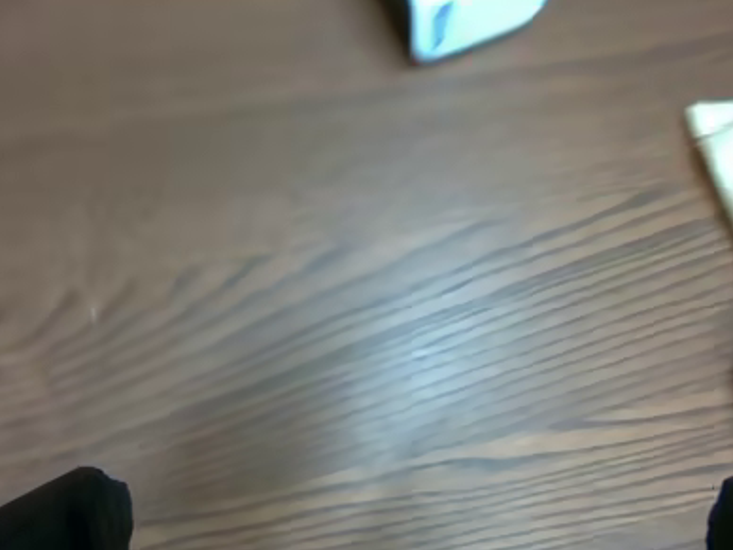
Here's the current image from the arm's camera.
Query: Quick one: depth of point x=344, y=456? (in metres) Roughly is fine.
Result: roughly 0.31 m
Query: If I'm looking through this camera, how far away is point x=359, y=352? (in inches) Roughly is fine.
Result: roughly 13 in
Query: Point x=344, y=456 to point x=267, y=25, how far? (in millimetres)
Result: roughly 253 mm
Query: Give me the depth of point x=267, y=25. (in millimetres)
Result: roughly 373 mm
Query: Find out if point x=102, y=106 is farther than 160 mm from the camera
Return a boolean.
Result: true
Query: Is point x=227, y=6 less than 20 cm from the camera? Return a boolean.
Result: false
